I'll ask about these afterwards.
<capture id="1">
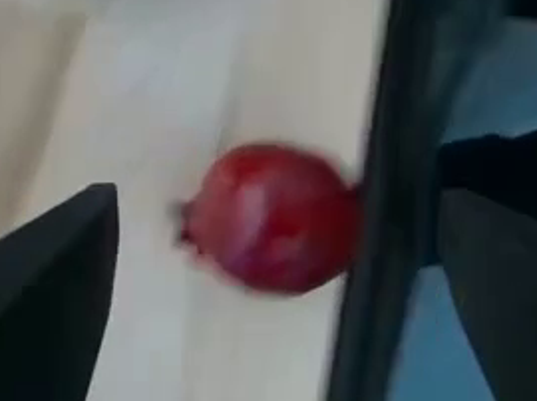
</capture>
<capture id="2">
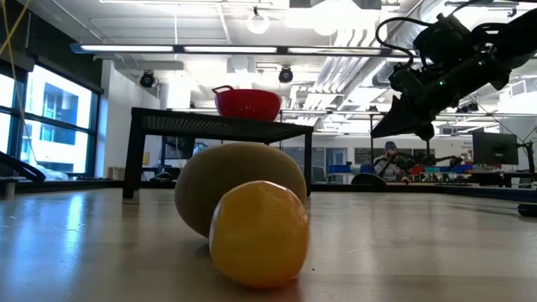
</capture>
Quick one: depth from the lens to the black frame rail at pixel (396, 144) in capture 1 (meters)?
0.231 metres
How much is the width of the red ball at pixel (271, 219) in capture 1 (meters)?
0.050 metres
